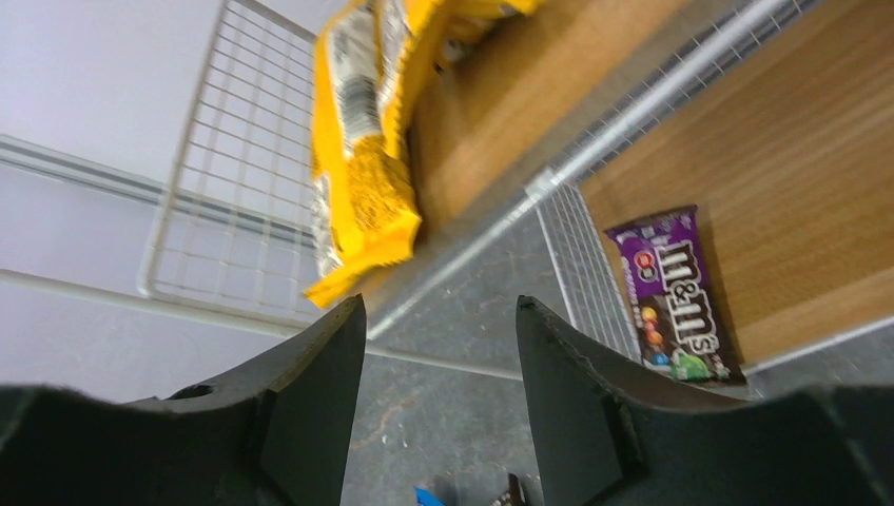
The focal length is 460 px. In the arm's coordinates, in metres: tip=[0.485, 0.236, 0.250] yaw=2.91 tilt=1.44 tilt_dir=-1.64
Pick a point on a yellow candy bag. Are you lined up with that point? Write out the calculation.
Yellow candy bag: pixel (367, 220)
Where the gripper would land if lowered straight down: (730, 389)
Gap right in the picture ≈ 0.000 m
Gap up in the picture ≈ 0.023 m
Picture right, in the arm's axes = (cos(yaw), sin(yaw)) = (cos(2.91), sin(2.91)) = (-0.973, 0.230)
Picture up, in the arm's axes = (-sin(yaw), cos(yaw)) = (-0.230, -0.973)
Move = gap right × picture right + gap up × picture up = 0.000 × (-0.973, 0.230) + 0.023 × (-0.230, -0.973) = (-0.005, -0.022) m
New position = tip + move = (0.485, 0.236) + (-0.005, -0.022) = (0.480, 0.214) m
Length of the move = √((-0.005)² + (-0.022)²) = 0.023 m
Lined up (within 0.02 m)? 0.023 ≥ 0.02, so no
